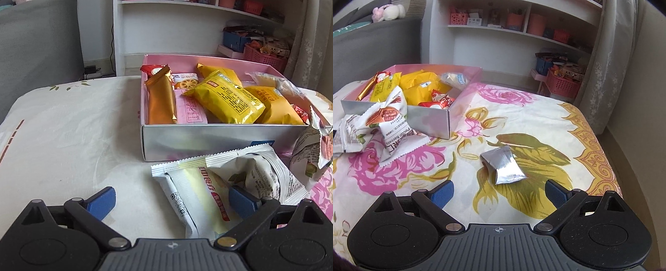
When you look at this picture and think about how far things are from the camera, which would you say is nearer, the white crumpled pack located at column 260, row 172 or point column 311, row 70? white crumpled pack located at column 260, row 172
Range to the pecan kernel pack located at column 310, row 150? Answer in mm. 139
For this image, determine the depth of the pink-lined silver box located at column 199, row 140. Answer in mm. 168
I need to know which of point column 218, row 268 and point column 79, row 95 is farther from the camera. point column 79, row 95
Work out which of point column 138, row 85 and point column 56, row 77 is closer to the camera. point column 138, row 85
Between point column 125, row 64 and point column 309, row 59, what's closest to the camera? point column 309, row 59
